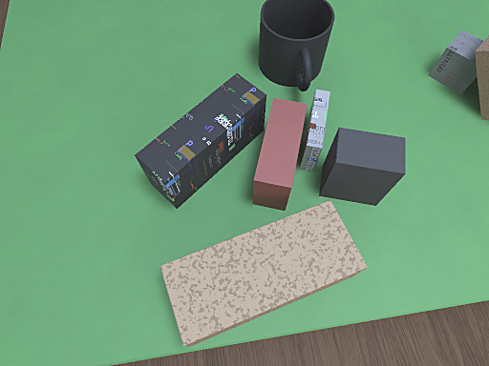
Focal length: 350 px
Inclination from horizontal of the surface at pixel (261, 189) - 90°
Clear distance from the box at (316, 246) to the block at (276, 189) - 2.2 centimetres
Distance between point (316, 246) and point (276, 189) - 6.9 centimetres
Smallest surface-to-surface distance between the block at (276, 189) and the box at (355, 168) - 3.5 centimetres
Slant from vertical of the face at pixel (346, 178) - 0°
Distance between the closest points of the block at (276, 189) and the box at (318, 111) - 0.7 centimetres
